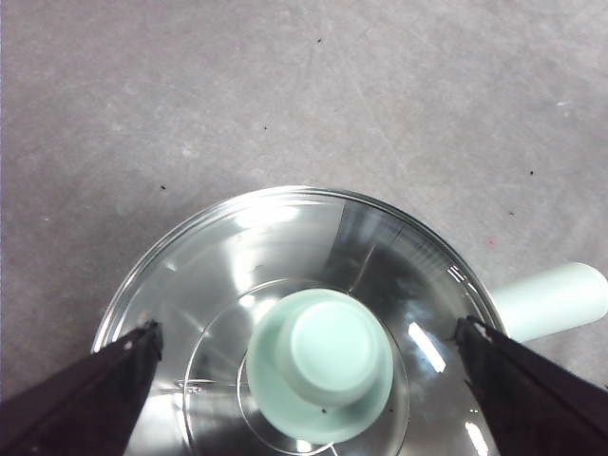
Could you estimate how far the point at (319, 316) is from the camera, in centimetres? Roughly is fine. 13 centimetres from the camera.
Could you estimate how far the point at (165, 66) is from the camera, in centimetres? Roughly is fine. 40 centimetres from the camera.
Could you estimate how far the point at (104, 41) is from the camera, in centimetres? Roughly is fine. 41 centimetres from the camera.
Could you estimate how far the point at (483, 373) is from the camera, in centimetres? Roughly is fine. 11 centimetres from the camera.
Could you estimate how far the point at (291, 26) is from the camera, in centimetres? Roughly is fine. 45 centimetres from the camera.
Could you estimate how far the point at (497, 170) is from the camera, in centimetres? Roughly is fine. 40 centimetres from the camera.
